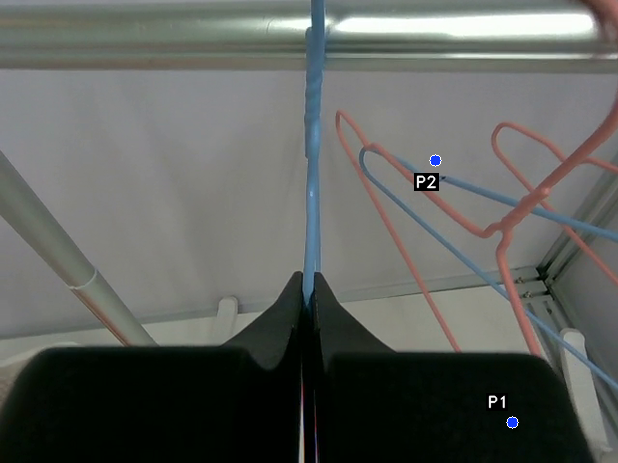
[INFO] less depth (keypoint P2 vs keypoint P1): keypoint P1
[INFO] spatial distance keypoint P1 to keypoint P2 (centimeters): 45.9
